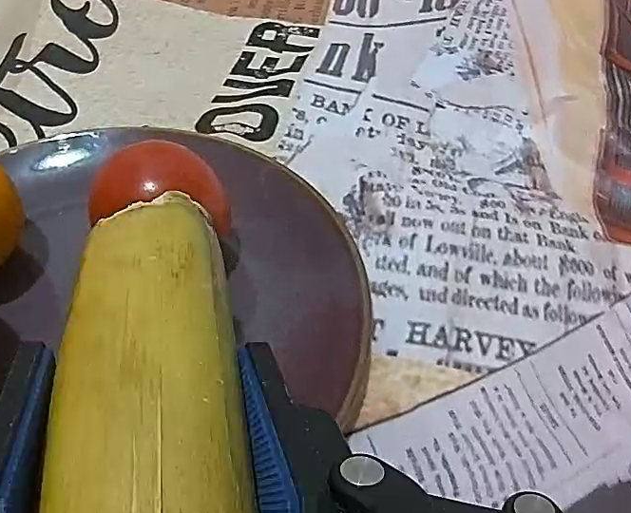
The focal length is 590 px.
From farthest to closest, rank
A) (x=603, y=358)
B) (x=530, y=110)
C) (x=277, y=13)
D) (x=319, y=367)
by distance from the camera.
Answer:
(x=277, y=13) > (x=530, y=110) > (x=603, y=358) > (x=319, y=367)

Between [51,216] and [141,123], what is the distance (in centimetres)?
8.8

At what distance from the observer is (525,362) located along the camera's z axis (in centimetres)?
19.5

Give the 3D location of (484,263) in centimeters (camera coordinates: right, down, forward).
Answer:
(6.6, 0.3, 22.3)

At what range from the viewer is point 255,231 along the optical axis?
8.37 inches

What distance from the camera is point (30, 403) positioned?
8.8cm

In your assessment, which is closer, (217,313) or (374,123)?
(217,313)

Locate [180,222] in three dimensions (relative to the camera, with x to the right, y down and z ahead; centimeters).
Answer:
(-3.0, -0.7, 12.8)

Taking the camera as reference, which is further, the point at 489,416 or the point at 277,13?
the point at 277,13

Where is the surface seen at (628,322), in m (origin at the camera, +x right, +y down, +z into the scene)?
(0.123, 0.026, 0.203)

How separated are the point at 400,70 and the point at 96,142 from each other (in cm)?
17.1

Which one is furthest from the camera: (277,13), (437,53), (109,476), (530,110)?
(277,13)

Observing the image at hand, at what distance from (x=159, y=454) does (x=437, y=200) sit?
187 millimetres

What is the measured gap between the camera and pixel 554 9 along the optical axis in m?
0.31

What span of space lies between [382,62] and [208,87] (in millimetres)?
99

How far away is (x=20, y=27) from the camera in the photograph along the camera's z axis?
328 millimetres

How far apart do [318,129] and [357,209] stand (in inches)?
2.34

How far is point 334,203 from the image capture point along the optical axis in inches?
9.63

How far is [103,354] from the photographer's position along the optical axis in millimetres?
95

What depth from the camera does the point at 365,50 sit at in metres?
0.32

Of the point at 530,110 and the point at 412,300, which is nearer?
the point at 412,300

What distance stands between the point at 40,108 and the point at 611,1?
1.177ft

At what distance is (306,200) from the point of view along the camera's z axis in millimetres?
217
